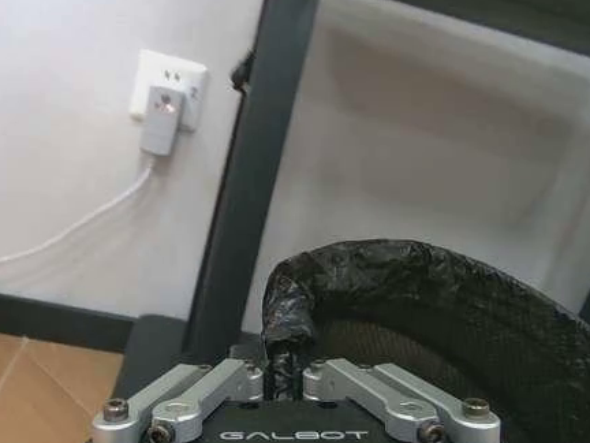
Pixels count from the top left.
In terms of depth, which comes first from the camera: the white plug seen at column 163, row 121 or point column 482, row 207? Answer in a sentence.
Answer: Looking at the white plug seen at column 163, row 121 and point column 482, row 207, the camera sits closer to the white plug seen at column 163, row 121.
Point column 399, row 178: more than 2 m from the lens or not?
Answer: no
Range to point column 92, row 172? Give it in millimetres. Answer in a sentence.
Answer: Point column 92, row 172 lies at roughly 709 mm from the camera.
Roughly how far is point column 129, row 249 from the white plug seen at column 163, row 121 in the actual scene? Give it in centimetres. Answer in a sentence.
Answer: Point column 129, row 249 and the white plug seen at column 163, row 121 are 20.0 cm apart.
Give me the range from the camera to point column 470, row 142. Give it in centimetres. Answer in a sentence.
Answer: The z-distance from the camera to point column 470, row 142 is 78.5 cm.
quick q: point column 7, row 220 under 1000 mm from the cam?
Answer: yes
